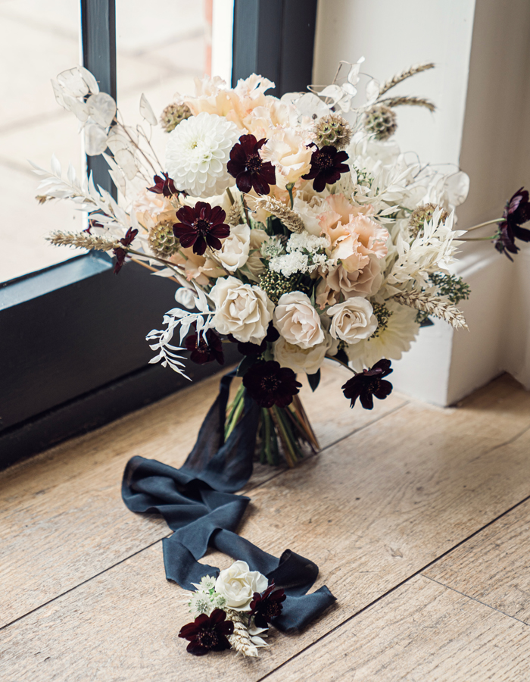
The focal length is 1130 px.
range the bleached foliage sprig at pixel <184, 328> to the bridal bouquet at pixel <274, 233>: 13.1 centimeters.
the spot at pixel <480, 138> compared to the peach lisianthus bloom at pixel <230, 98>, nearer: The peach lisianthus bloom at pixel <230, 98>.
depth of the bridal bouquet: 106.8 centimeters.
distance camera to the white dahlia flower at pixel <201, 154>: 100.2 centimeters.
